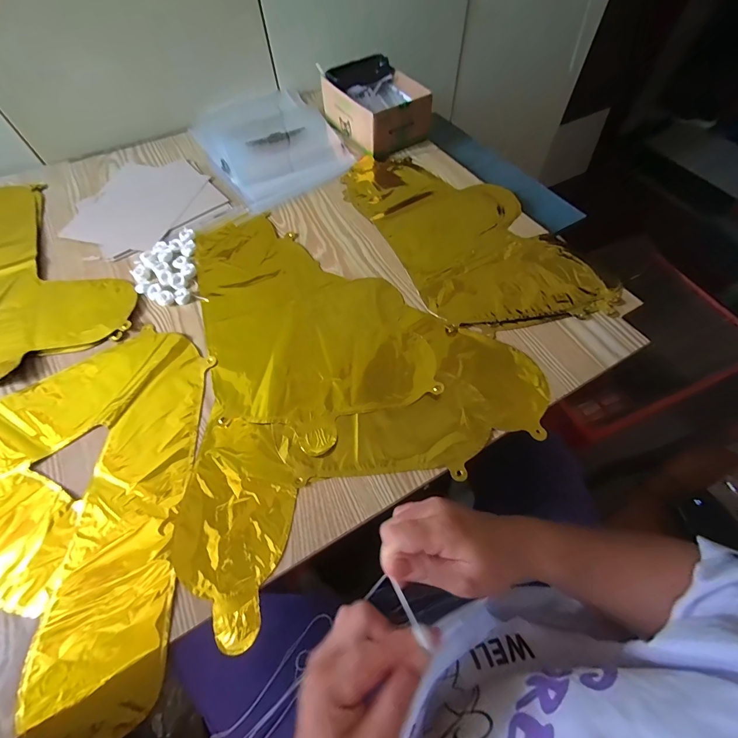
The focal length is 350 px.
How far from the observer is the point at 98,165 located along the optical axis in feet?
2.12

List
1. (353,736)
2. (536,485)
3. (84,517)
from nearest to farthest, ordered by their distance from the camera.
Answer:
(353,736) < (84,517) < (536,485)

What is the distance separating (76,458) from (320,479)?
259 mm

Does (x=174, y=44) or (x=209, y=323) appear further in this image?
(x=174, y=44)

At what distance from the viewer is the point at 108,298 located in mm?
468

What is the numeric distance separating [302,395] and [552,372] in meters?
0.28

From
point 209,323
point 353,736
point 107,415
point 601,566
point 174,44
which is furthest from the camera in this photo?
point 174,44

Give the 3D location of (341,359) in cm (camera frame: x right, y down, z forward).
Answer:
(-3.2, -1.1, 41.1)

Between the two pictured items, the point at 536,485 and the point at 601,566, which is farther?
the point at 536,485

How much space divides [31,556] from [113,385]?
0.17 m

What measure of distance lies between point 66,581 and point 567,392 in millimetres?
510

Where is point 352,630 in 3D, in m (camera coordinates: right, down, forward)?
(-0.011, 0.178, 0.237)

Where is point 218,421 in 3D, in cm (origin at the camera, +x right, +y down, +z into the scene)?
(-16.2, 5.7, 37.6)

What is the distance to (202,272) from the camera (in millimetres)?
492

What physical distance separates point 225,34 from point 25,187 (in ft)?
1.65

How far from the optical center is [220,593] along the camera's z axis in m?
0.29

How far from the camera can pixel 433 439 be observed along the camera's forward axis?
355mm

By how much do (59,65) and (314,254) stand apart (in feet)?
2.03

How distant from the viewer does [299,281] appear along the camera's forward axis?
47.4 cm

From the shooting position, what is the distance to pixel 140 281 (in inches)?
18.95

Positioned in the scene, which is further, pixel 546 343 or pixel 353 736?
pixel 546 343

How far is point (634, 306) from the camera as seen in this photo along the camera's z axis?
43.7 centimetres

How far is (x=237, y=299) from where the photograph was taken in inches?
18.27
